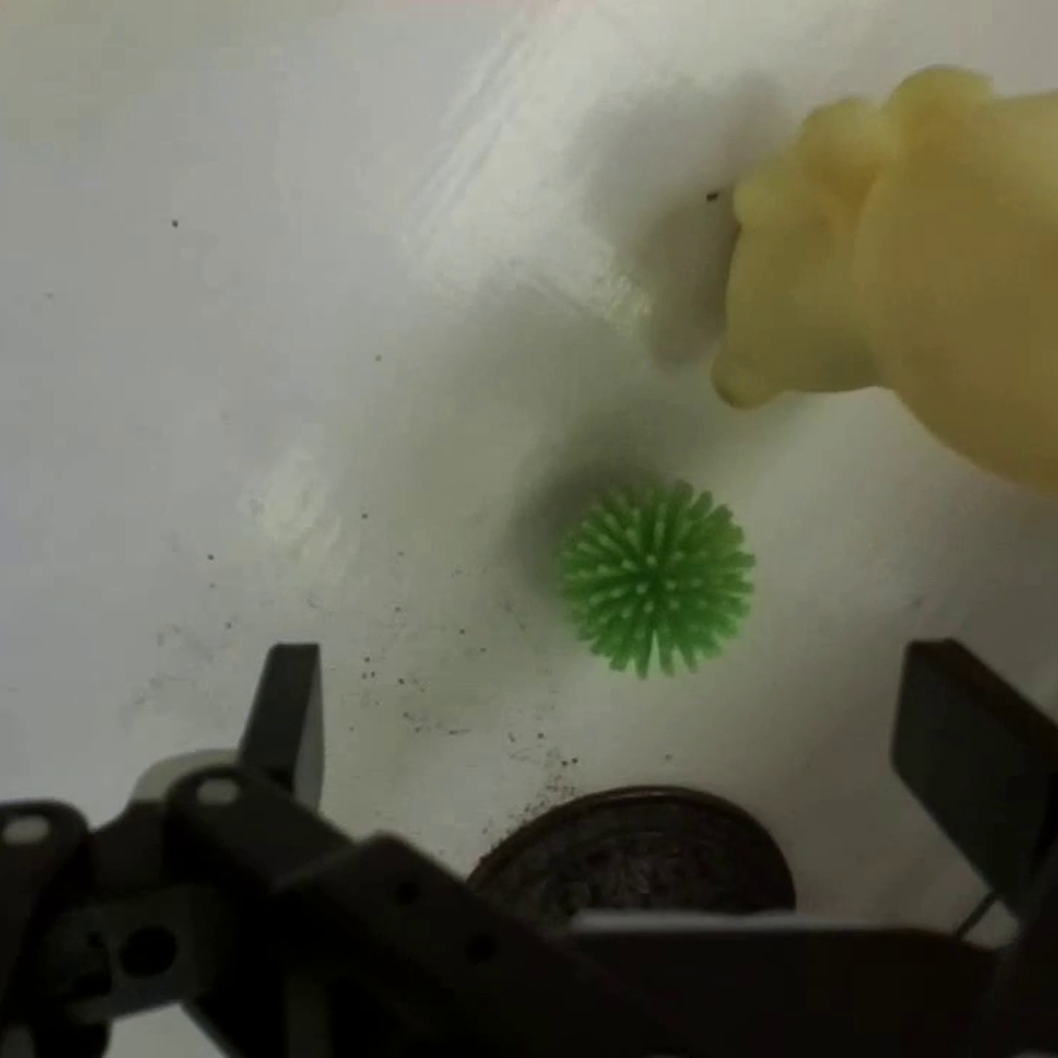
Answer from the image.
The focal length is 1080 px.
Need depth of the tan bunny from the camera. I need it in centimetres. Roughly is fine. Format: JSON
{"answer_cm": 13}

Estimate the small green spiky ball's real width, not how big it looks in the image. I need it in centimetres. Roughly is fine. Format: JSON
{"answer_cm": 4}

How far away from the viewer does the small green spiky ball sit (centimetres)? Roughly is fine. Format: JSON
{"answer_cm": 21}

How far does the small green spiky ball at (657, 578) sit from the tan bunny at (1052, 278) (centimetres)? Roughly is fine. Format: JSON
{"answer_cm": 9}

